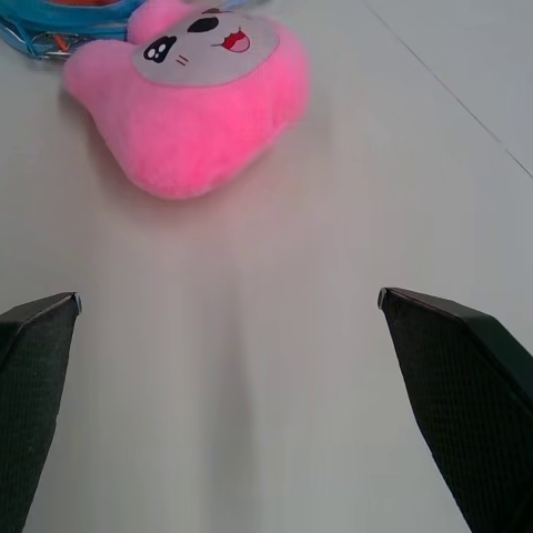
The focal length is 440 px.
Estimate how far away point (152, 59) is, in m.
0.170
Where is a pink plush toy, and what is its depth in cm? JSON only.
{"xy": [188, 104], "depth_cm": 16.2}
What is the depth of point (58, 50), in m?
0.216
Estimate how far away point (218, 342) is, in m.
0.181
